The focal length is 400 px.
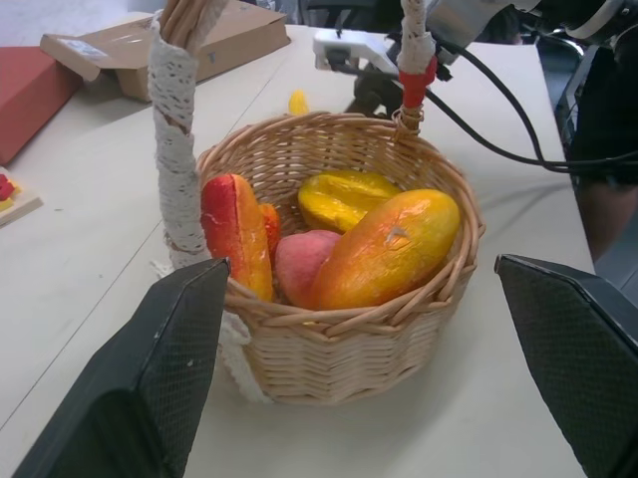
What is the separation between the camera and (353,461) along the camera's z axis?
22.0cm

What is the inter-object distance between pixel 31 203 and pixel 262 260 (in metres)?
0.27

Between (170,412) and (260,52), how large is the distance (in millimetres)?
659

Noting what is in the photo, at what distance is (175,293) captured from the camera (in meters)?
0.07

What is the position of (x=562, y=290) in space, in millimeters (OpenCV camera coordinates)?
(46, 9, 74)

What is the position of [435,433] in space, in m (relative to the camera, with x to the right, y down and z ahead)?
(0.068, 0.114, 0.230)

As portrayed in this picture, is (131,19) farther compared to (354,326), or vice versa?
(131,19)

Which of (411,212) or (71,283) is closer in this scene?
(411,212)

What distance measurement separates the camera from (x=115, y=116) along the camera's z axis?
19.74 inches

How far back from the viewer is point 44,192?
39.7 centimetres

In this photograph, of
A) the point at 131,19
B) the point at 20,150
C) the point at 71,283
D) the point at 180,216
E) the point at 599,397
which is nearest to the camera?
the point at 599,397

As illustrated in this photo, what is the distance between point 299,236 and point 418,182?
0.352ft

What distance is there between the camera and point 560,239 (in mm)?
357

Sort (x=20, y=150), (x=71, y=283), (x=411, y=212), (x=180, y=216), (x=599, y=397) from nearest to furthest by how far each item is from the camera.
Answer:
(x=599, y=397), (x=180, y=216), (x=411, y=212), (x=71, y=283), (x=20, y=150)

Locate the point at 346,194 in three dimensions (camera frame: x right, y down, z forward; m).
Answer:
(0.023, -0.038, 0.323)

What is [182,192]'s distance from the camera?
160mm

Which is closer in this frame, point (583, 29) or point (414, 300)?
point (414, 300)

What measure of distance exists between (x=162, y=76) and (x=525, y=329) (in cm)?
13.9

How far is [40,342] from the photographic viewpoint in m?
0.28

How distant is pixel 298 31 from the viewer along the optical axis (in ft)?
2.33

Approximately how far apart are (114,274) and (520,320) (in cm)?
31.4

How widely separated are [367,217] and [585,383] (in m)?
0.18

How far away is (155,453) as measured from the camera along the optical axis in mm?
61
